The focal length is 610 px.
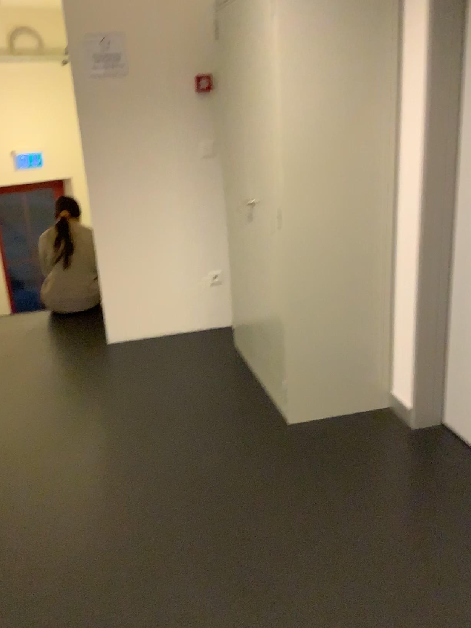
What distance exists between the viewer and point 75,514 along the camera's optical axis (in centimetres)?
227

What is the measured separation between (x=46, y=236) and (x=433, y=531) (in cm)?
333

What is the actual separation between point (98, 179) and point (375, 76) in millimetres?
1775

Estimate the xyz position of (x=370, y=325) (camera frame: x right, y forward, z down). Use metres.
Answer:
(0.61, 2.79, 0.05)

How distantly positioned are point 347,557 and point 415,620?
11.4 inches

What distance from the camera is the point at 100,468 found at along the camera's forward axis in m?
2.55

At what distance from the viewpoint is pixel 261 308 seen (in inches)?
112

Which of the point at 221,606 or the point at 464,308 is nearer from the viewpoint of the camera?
the point at 221,606

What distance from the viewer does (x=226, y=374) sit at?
3.39 m

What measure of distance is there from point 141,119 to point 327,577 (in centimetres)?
264

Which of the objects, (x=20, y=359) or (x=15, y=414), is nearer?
(x=15, y=414)

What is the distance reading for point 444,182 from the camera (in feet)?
7.70

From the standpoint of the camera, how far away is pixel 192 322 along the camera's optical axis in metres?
3.97

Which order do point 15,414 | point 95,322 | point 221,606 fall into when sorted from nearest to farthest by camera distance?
point 221,606 → point 15,414 → point 95,322

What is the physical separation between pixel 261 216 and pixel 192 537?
53.0 inches

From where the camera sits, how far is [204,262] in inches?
153

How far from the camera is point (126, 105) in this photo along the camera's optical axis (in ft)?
11.3

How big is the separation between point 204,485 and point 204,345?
1497mm

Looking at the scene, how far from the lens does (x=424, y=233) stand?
2.43 meters

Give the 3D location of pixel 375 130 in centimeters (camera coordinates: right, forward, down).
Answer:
(57, 249, -75)

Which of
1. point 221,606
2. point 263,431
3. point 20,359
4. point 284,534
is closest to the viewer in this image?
point 221,606

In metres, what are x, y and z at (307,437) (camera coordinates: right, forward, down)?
(0.32, 2.72, 0.54)

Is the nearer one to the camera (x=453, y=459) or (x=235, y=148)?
(x=453, y=459)
